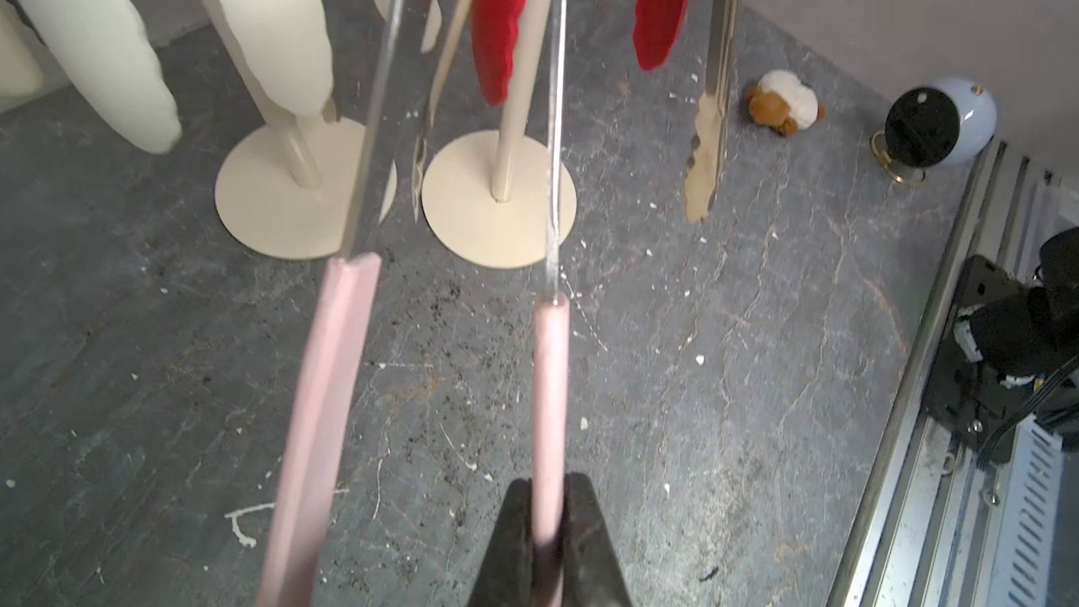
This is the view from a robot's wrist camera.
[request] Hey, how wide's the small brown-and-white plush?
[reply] 6.8 cm
